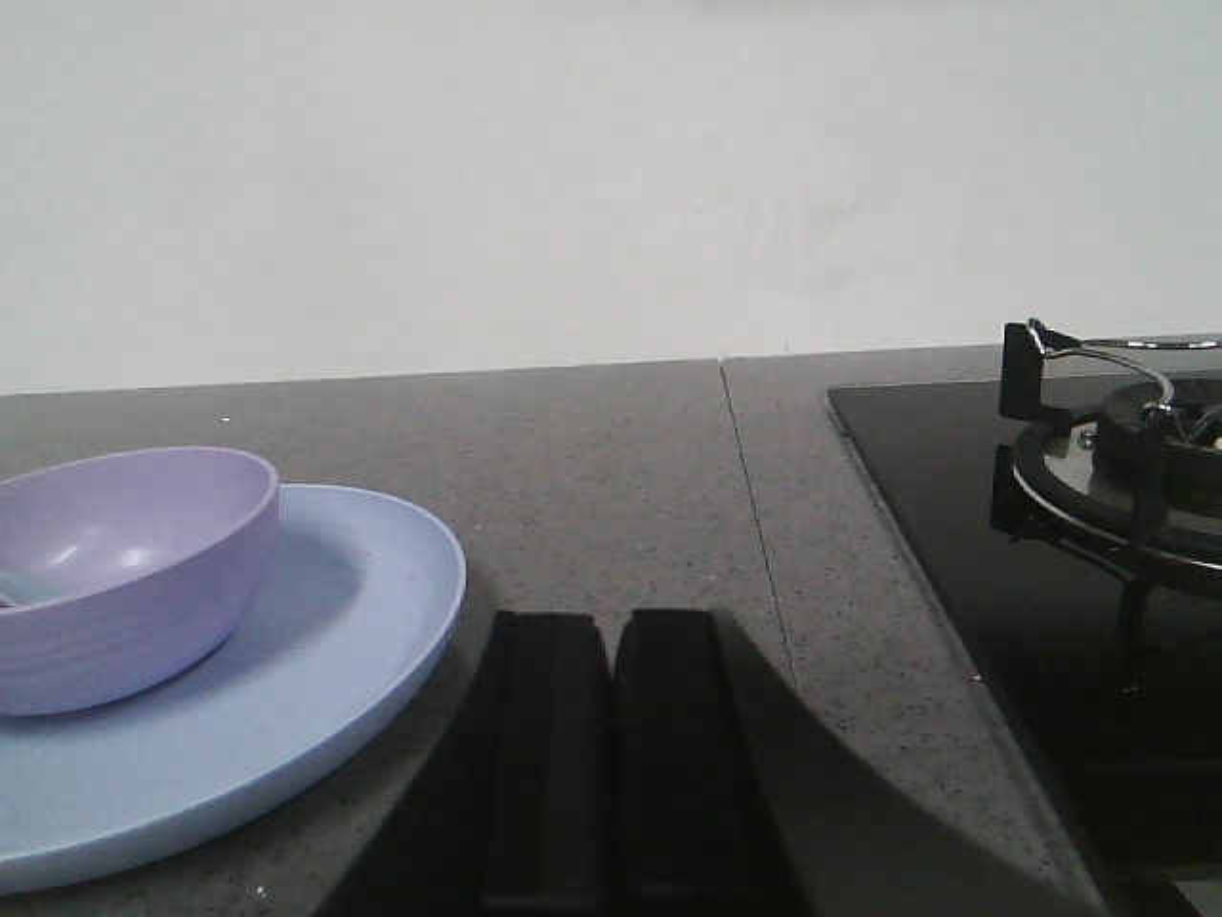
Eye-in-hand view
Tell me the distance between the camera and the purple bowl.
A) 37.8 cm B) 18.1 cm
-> A
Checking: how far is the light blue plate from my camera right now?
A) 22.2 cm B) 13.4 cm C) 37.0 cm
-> C
